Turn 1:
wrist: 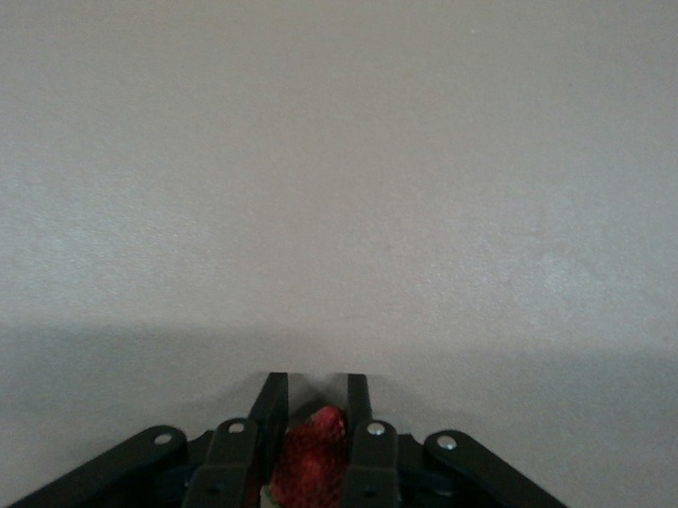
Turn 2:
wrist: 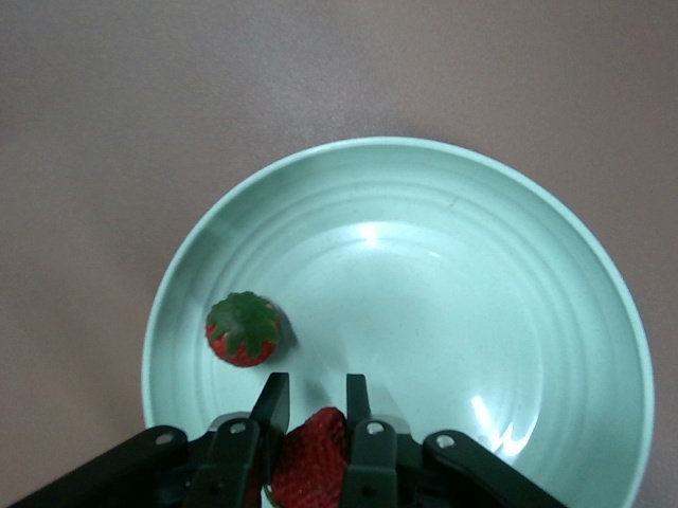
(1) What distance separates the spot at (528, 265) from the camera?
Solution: 16.9 centimetres
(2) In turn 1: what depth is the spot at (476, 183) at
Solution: 17.3 centimetres
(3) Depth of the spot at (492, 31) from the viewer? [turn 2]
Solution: 17.9 centimetres
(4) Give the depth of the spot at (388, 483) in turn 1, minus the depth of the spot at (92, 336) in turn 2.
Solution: -11.9 centimetres
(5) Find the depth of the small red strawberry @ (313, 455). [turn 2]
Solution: 13.3 centimetres
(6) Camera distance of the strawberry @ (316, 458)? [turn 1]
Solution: 13.4 centimetres
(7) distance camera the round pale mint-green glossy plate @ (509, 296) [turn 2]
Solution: 17.4 centimetres
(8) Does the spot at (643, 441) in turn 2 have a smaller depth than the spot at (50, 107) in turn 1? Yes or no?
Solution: yes
